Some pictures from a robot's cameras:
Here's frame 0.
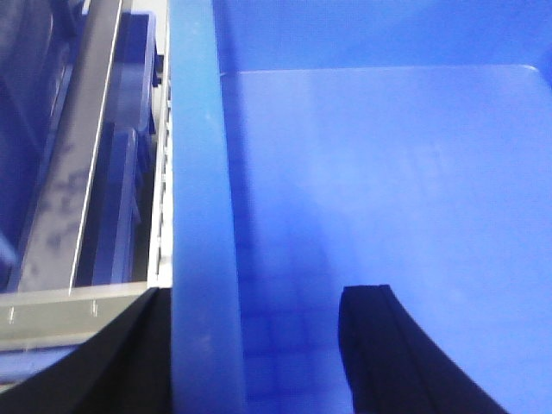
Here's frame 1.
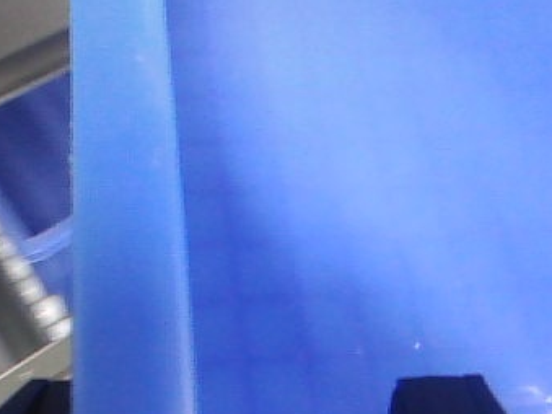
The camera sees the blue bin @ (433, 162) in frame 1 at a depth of 30.9 centimetres.
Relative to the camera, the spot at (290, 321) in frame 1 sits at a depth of 27.2 centimetres.
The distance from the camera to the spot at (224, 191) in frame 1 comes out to 29.8 centimetres.
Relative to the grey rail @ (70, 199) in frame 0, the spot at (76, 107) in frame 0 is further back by 5.4 centimetres.
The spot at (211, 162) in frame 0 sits 13.1 centimetres from the camera.
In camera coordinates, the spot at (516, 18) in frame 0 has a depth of 32.0 centimetres.
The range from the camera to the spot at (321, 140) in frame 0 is 31.7 centimetres.
